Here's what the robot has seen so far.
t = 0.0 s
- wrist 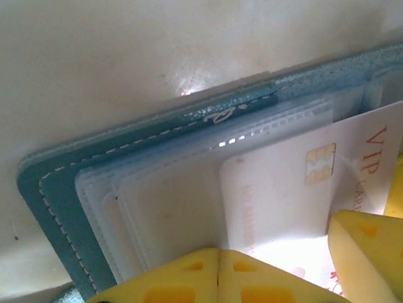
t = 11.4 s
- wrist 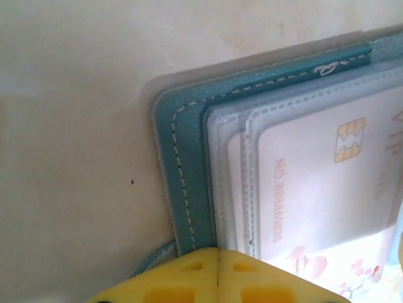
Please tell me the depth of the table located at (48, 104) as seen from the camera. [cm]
6.2 cm.
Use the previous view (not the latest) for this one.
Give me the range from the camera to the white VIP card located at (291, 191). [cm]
8.9 cm.
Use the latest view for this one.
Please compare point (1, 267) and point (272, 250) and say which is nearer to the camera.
Point (1, 267).
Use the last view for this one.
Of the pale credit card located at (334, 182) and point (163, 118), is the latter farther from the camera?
No.
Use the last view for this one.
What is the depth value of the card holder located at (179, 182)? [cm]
7.7 cm.
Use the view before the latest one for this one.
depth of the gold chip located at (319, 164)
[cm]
8.7 cm.
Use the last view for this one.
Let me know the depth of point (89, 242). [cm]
7.9 cm.
